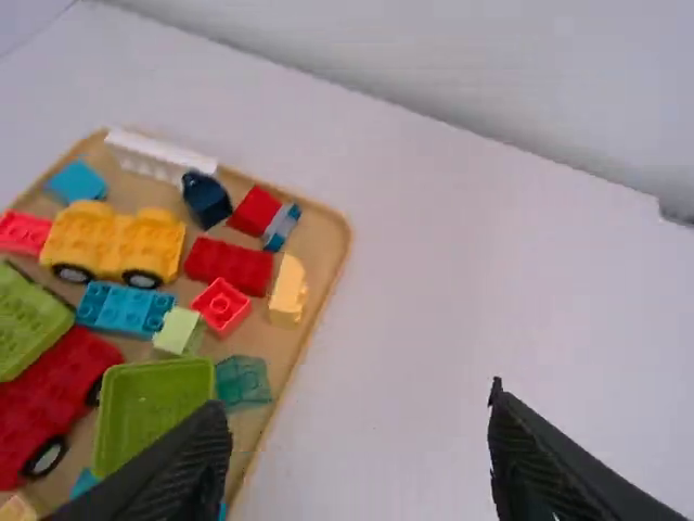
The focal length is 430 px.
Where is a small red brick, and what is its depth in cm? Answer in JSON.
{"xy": [222, 307], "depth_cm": 31.9}
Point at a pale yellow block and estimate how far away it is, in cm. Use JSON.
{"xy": [287, 291], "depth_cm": 31.6}
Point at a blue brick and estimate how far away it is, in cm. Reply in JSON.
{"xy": [126, 309], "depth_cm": 30.1}
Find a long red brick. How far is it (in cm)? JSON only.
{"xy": [230, 266], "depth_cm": 32.9}
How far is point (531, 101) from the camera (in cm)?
46.3
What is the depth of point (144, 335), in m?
0.298
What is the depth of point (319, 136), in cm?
44.9
